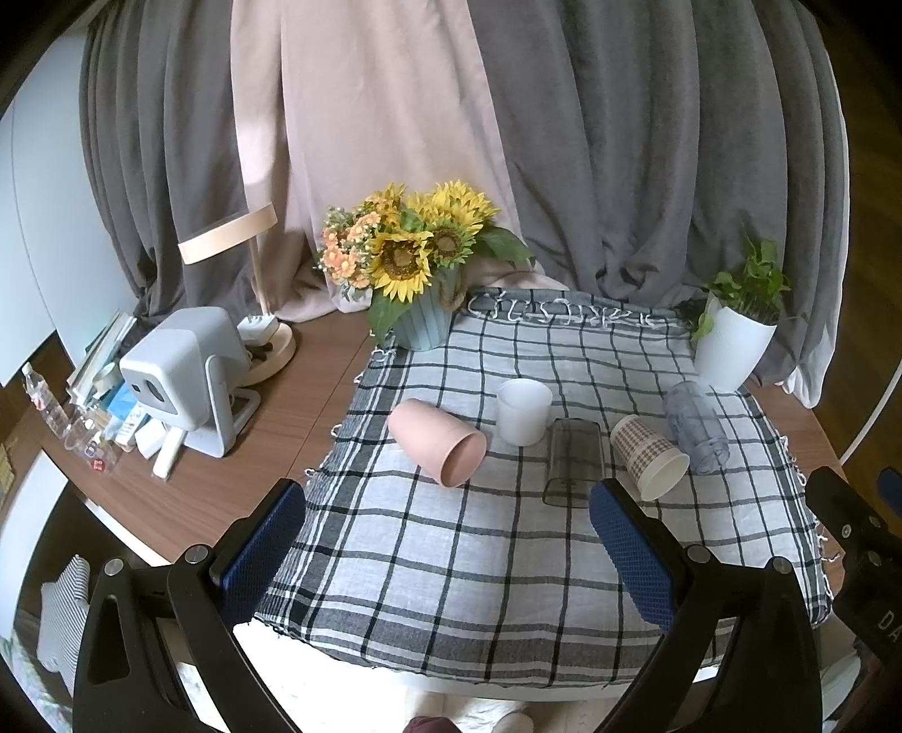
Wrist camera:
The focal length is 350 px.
[request] how wide would u say the white cup at x=524, y=400 is
In inches, please.
[reply] 2.4 in
[request] I'm curious how wide the pink cup at x=446, y=446 is. In inches, please.
[reply] 2.5 in
[request] What's the depth of the white plant pot at x=728, y=354 in this frame, in inches?
[reply] 16.8 in
[request] How long is the pink cup at x=446, y=446 in actual size, in inches?
[reply] 4.7 in
[request] In this image, which is closer: the pink cup at x=446, y=446 or the white cup at x=524, y=400?
[reply] The pink cup
[request] which is nearer, the sunflower pot at x=424, y=327 or the checked cloth
[reply] The checked cloth
